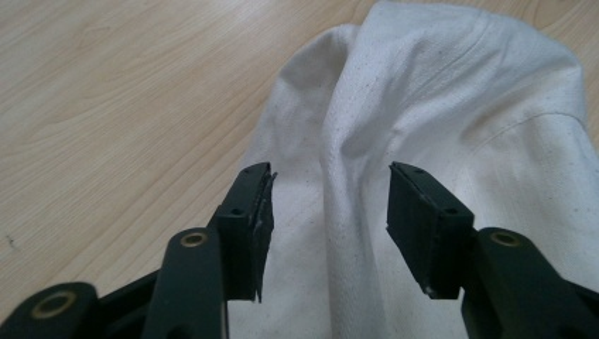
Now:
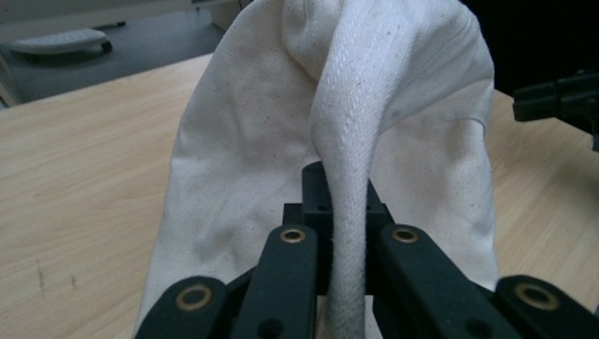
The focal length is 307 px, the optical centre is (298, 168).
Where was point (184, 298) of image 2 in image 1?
on the gripper
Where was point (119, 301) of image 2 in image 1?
[75, 258]
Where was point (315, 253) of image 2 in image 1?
on the gripper
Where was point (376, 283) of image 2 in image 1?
on the gripper
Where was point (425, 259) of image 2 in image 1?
on the gripper
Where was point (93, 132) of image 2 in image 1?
out of view
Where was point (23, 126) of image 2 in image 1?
out of view
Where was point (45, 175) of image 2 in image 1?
out of view
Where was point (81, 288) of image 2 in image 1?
[23, 251]
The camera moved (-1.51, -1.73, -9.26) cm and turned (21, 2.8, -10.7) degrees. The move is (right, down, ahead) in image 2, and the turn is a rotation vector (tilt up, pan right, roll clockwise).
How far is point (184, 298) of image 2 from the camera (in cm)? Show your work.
In image 1: it moves with the camera, so can't triangulate
Depth by eye ~ 5.6 cm
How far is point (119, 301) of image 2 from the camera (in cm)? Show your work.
In image 1: (75, 258)
Lens distortion: small
Corrected for the turn = (75, 258) rotated by (-21, -2.8, 10.7) degrees = (-20, 349)
Disparity in x = -20 - 119 = -139 px
Pixels from centre = -20 - 298 = -318 px
Depth = (focal length * move right - pixels from centre * move ahead) / disparity = (307 * (-1.51) - (-318) * (-9.26)) / (-139) = (-463.57 - 2944.68) / (-139) = -3408.25 / (-139) = 24.5 cm
